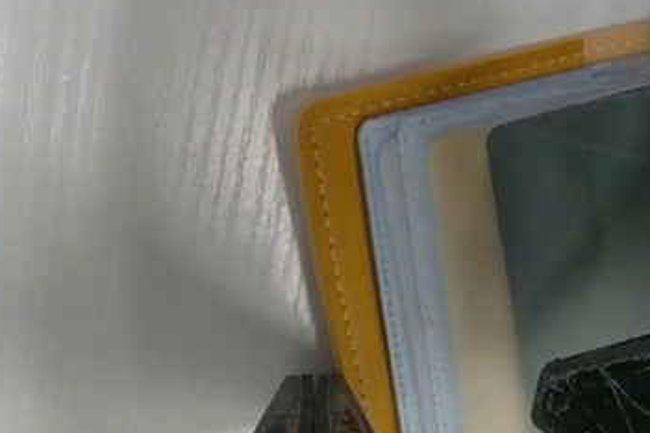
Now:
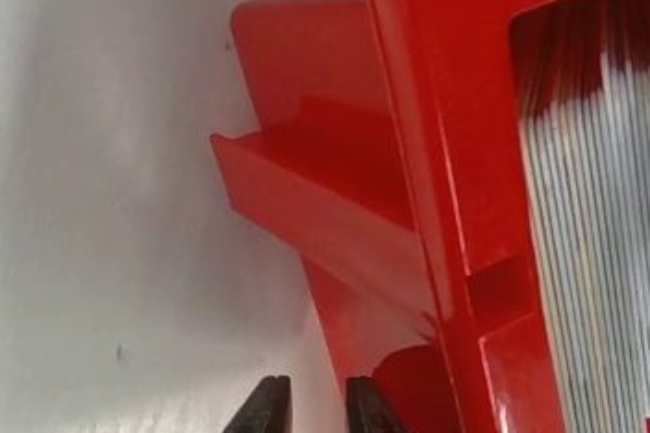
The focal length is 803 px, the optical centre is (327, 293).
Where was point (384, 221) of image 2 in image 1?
moved
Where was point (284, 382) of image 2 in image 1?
on the gripper
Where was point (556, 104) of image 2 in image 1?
moved
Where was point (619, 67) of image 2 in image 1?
moved
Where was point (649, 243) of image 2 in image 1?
moved
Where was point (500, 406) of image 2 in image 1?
moved
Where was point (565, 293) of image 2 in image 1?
moved
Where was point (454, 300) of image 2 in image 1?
moved
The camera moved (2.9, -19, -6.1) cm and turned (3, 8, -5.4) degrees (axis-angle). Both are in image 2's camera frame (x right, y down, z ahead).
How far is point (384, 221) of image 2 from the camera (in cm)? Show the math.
In image 1: it moved, so can't triangulate
Estimated depth ≈ 9.1 cm
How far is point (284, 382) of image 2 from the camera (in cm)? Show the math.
In image 1: it moves with the camera, so can't triangulate
Estimated depth ≈ 13.8 cm
